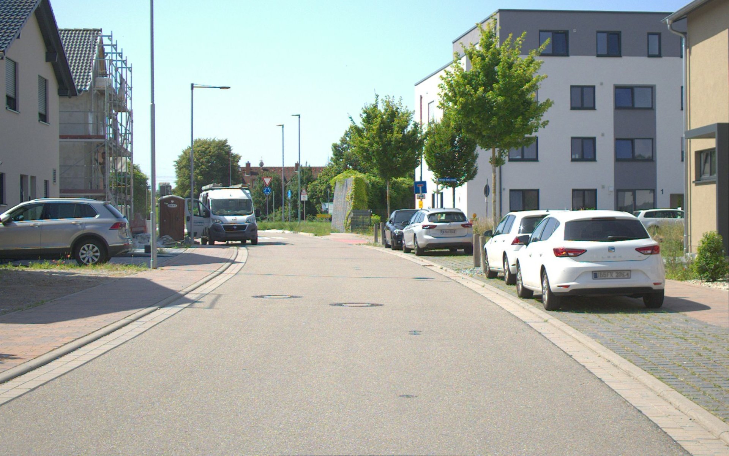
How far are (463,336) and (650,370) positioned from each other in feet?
12.0

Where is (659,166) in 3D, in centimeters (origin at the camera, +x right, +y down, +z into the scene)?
(1649, -312, 7206)

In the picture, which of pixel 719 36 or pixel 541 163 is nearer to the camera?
pixel 719 36

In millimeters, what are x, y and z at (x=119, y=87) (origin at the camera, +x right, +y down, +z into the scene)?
(-9188, -5129, 49339)

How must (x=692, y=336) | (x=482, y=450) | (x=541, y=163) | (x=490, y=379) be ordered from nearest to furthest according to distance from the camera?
(x=482, y=450), (x=490, y=379), (x=692, y=336), (x=541, y=163)

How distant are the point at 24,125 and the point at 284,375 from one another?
84.7ft

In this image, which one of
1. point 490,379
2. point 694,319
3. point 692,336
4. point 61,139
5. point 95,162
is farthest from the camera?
point 95,162

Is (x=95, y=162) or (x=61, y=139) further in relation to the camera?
(x=95, y=162)

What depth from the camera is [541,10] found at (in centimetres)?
7125

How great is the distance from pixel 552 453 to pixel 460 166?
2109 inches

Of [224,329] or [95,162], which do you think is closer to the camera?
[224,329]

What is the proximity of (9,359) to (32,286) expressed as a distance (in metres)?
11.3

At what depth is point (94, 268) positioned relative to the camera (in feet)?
93.4

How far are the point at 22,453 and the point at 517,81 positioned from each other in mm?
23237

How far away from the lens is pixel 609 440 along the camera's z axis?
8.77 m

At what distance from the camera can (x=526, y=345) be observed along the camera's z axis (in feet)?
48.3

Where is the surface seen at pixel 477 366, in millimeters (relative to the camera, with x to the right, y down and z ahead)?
(1127, 1384, 12679)

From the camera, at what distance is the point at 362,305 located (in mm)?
20230

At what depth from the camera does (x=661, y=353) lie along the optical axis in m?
13.7

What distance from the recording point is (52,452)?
8.00 metres

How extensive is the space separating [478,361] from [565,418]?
3533 millimetres

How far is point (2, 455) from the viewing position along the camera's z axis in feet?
25.7

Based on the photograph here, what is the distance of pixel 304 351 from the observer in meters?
13.8
